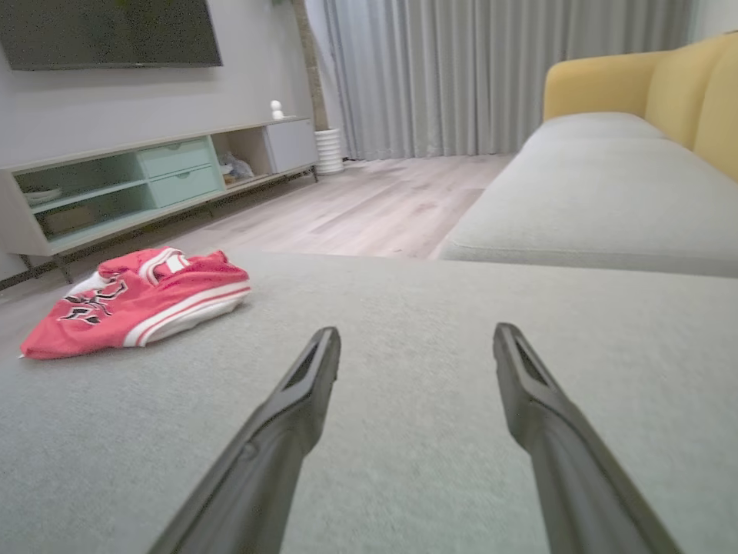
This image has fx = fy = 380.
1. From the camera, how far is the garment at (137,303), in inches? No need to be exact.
16 inches
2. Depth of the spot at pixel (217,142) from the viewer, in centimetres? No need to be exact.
280 centimetres
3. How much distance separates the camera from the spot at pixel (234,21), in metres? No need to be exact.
2.92 metres
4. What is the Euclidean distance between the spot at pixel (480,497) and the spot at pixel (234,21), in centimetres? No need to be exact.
350 centimetres
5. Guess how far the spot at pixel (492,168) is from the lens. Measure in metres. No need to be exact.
2.95 metres
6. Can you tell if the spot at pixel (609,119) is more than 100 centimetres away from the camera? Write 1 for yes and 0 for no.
1
